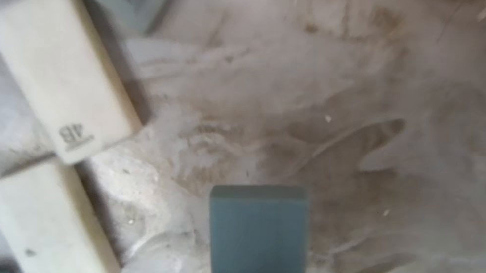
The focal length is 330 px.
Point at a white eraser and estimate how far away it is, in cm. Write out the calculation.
Pixel: (43, 32)
Opposite edges: (23, 93), (106, 52)
Size in pixels = √((106 - 23)² + (93 - 52)²) = 93 px
Real size ≈ 2.6 cm
Depth = focal length · real size / size in pixels = 330 · 2.6 / 93 = 9.2 cm
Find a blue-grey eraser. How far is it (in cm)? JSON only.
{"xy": [257, 215], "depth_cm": 8.0}
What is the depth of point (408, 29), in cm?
10.7
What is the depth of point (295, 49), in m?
0.106
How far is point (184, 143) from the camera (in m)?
0.110
